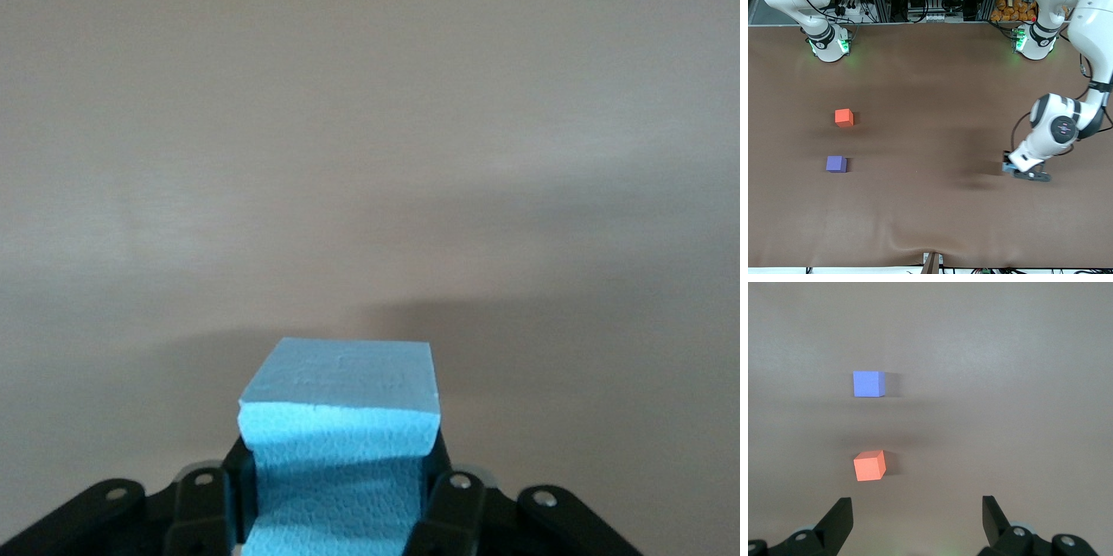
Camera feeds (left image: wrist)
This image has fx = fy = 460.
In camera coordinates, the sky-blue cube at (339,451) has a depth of 12.2 cm.
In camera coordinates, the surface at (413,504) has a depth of 12.4 cm.
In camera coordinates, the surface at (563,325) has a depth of 27.4 cm.
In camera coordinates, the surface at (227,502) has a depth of 10.6 cm.
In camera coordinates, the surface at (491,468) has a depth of 28.3 cm.
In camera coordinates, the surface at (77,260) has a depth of 25.9 cm.
